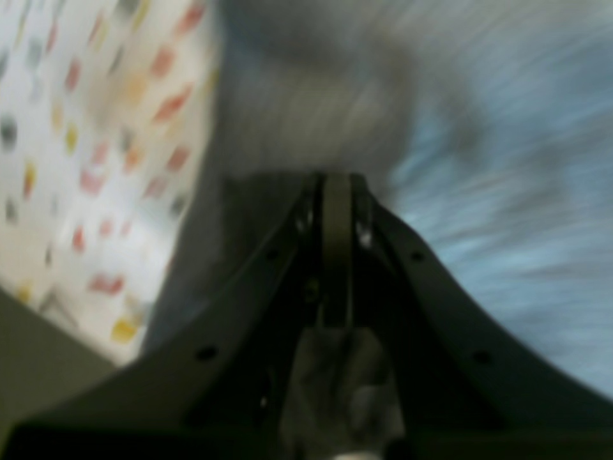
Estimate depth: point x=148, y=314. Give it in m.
approximately 0.198 m
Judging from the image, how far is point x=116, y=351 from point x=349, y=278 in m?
approximately 0.158 m
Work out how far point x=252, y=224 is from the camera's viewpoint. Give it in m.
approximately 0.163 m
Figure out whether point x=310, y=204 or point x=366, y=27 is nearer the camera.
point x=310, y=204
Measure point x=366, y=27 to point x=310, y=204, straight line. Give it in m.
approximately 0.081 m
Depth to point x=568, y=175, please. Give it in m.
approximately 0.135 m
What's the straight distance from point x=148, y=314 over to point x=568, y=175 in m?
approximately 0.215 m
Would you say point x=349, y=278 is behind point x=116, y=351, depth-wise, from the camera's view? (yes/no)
no
